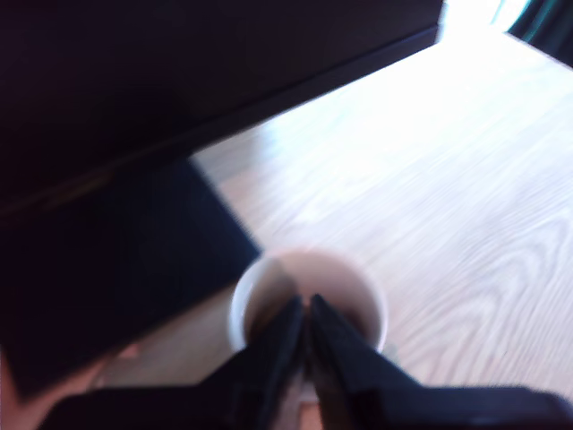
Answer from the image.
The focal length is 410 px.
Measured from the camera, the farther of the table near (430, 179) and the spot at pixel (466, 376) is the table near (430, 179).
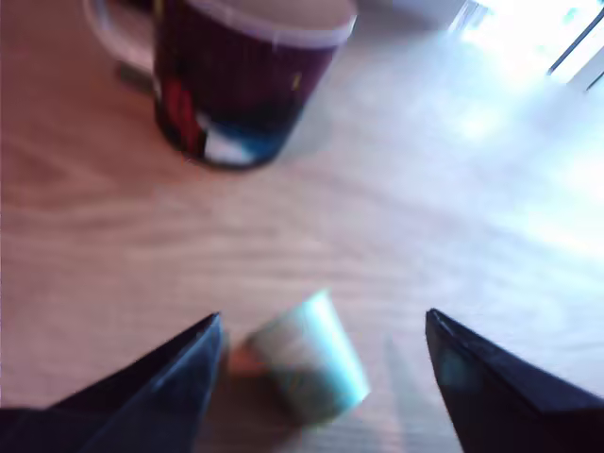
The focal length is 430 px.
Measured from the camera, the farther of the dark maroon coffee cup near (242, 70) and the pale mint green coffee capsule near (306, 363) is the dark maroon coffee cup.
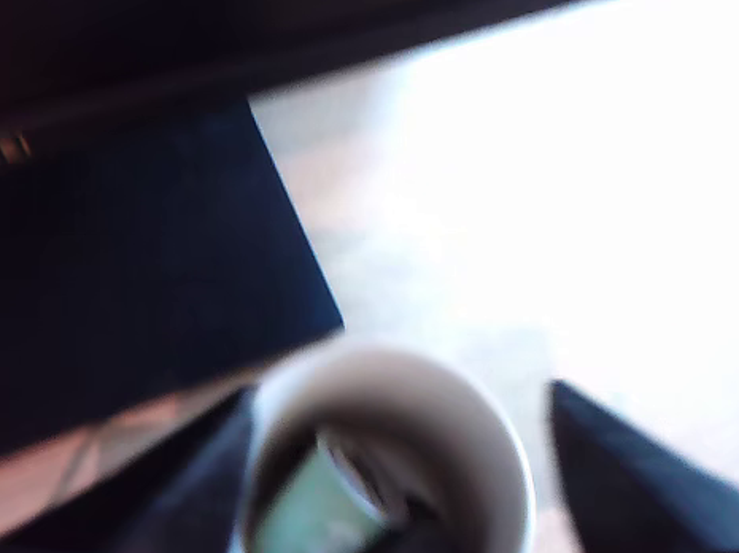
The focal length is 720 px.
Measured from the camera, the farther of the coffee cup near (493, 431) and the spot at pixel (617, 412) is the spot at pixel (617, 412).
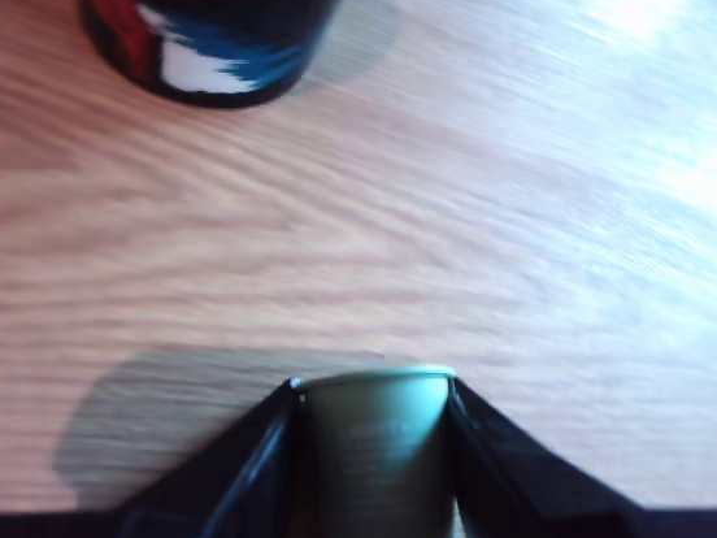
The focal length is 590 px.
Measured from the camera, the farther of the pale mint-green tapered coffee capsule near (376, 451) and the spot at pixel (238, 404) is the spot at pixel (238, 404).
